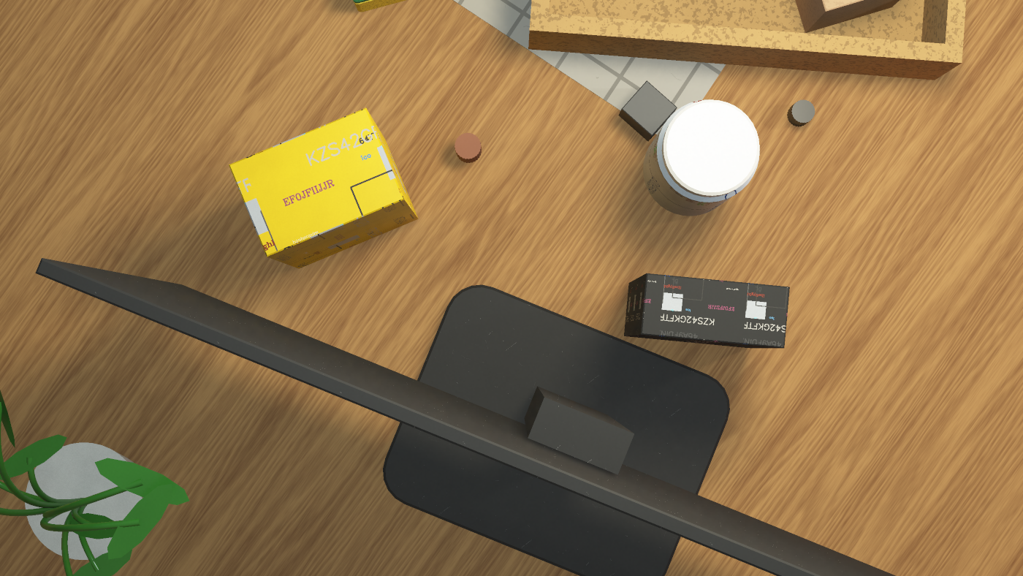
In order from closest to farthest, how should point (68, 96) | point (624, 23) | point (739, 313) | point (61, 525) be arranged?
point (61, 525) < point (739, 313) < point (624, 23) < point (68, 96)

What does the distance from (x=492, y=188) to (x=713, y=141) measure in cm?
20.5

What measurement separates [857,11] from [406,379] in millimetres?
420

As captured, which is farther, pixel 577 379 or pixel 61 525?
pixel 577 379

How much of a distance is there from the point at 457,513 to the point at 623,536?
0.399ft

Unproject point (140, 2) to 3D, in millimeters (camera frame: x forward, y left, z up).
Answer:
(1246, 274, 211)

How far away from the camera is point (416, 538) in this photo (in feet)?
4.04

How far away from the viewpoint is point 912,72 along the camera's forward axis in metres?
1.22

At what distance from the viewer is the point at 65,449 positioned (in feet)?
3.81

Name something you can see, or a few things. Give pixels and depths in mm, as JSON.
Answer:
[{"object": "box", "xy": [706, 311], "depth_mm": 1073}]

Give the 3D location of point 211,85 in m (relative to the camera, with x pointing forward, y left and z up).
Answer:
(1.243, 0.221, 0.149)

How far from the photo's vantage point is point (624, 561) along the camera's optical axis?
1.22m

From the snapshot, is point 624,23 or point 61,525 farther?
point 624,23

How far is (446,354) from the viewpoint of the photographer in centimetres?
122.6

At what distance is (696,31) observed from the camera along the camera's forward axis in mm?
1168

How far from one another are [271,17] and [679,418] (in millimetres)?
420

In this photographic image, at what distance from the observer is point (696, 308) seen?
3.521ft

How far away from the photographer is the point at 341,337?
4.058 ft
